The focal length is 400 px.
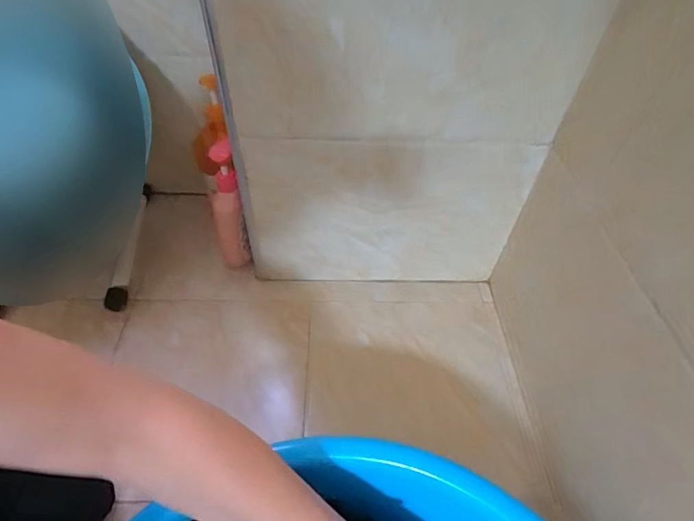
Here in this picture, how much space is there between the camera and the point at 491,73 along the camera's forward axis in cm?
47.3

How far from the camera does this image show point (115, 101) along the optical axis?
519 millimetres

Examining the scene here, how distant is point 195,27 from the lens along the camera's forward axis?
0.541 m

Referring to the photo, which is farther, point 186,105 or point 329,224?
point 186,105

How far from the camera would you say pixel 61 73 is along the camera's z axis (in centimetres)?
50.1

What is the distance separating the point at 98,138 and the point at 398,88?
41.3cm

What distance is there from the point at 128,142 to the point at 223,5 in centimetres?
24.7

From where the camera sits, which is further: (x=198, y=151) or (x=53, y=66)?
(x=198, y=151)

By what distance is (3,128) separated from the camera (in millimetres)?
552

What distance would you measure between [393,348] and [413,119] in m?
0.340

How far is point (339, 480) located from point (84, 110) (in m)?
0.553

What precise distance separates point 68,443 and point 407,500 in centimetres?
30.4

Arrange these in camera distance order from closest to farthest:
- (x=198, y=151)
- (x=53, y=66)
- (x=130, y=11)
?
(x=53, y=66)
(x=130, y=11)
(x=198, y=151)

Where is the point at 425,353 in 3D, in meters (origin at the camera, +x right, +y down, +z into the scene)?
(0.122, 0.144, 0.629)

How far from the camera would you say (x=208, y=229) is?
79.7 cm

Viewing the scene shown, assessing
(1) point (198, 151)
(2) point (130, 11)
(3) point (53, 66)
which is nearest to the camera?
(3) point (53, 66)

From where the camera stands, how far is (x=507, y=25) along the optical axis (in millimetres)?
418

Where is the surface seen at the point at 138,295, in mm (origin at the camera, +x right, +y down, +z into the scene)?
(-350, 59, 681)

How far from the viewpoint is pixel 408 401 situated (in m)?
0.588

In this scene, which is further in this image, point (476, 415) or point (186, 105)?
point (186, 105)

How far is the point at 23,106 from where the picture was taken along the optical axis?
0.534 m

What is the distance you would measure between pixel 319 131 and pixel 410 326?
338 mm

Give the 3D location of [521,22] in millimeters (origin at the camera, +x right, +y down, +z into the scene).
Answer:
(182, -248, 422)
